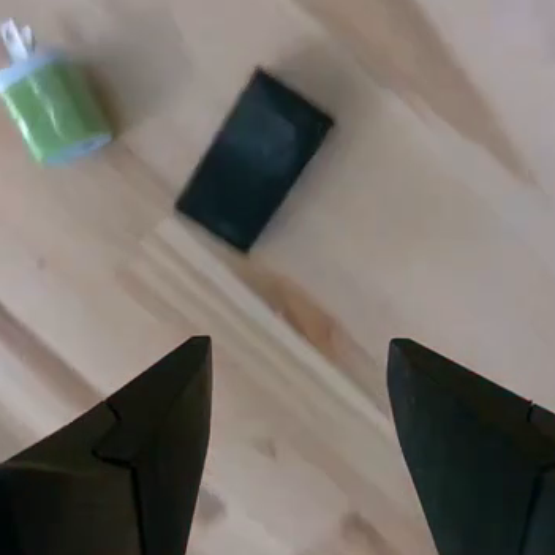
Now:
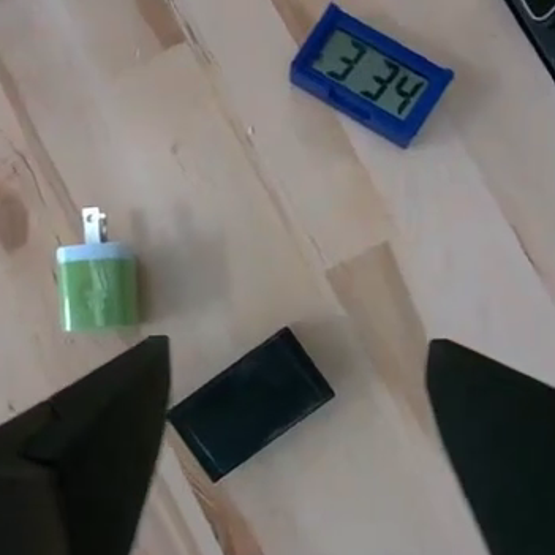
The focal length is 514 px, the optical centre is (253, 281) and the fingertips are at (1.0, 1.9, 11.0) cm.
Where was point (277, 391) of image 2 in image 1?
[273, 141]
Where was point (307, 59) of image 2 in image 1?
out of view
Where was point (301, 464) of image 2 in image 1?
[330, 212]
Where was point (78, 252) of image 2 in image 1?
[11, 75]
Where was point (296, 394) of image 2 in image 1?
[294, 136]
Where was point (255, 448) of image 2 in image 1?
[273, 207]
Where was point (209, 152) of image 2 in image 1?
out of view
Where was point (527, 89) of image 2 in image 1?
out of view
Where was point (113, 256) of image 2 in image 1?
[46, 65]
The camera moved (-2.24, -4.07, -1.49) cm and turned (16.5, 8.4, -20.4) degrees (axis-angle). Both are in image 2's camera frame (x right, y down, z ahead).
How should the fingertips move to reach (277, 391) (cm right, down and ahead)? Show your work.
In image 1: (273, 141)
Lens distortion: small
With the camera's turn undone = (273, 141) rotated by (-16.5, -8.4, 20.4) degrees = (219, 292)
Disparity in y = 292 - 391 = -99 px
Pixels from centre = 292 - 281 = 11 px
Depth = (focal length * move down - pixels from centre * move ahead) / disparity = (514 * (-4.07) - 11 * (-1.49)) / (-99) = (-2091.98 - (-16.39)) / (-99) = -2075.59 / (-99) = 21.0 cm
Right of the camera = (x - centre x) * depth / focal length = (277 - 253) * 21.0 / 514 = 1.0 cm
Down from the camera = (y - centre y) * depth / focal length = (391 - 281) * 21.0 / 514 = 4.5 cm
From the fingertips = (right, down, depth) - fingertips = (1.0, 4.5, 21.0) - (1.0, 1.9, 11.0) = (0.0, 2.6, 10.0) cm
If I closed now, would that point be between the fingertips? no
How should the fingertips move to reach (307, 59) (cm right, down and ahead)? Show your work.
In image 1: out of view, so can't triangulate
Estimated depth ≈ 22.3 cm
Right of the camera = (x - centre x) * depth / focal length = (307 - 253) * 22.3 / 514 = 2.3 cm
Down from the camera = (y - centre y) * depth / focal length = (59 - 281) * 22.3 / 514 = -9.6 cm
From the fingertips = (right, down, depth) - fingertips = (2.3, -9.6, 22.3) - (1.0, 1.9, 11.0) = (1.3, -11.5, 11.3) cm
If I closed now, would that point be between the fingertips? no
